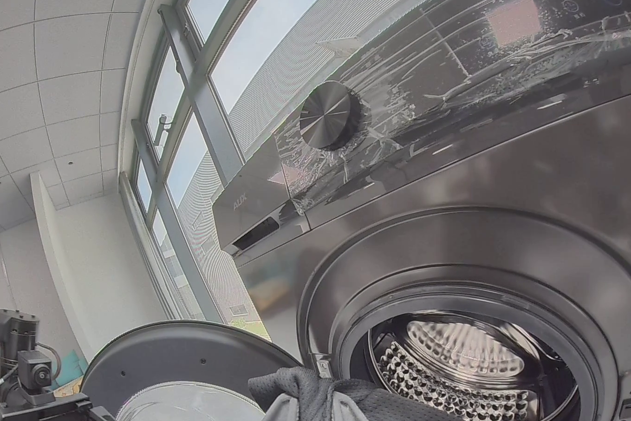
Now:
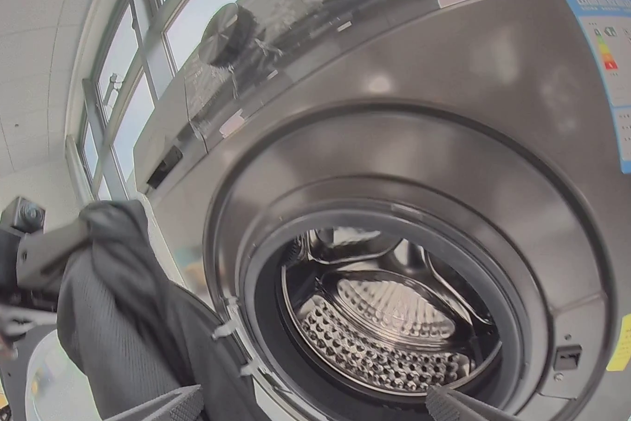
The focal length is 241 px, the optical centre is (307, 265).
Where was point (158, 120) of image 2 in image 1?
[244, 185]
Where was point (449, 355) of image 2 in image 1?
[518, 393]
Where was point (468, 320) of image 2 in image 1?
[537, 357]
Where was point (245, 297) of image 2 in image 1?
[341, 357]
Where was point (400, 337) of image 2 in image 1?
[472, 376]
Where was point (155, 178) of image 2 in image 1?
[243, 240]
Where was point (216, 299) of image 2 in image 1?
[305, 352]
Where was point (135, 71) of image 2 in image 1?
[184, 112]
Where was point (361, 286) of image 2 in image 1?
[432, 328]
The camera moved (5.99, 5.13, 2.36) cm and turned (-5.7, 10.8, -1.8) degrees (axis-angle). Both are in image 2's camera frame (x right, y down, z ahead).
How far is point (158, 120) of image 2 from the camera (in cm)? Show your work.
Same point in image 1: (244, 185)
Lens distortion: too large to triangulate
Depth by eye ≈ 25.6 cm
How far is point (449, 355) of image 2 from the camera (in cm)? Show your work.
Same point in image 1: (518, 393)
Lens distortion: too large to triangulate
Depth by eye ≈ 43.9 cm
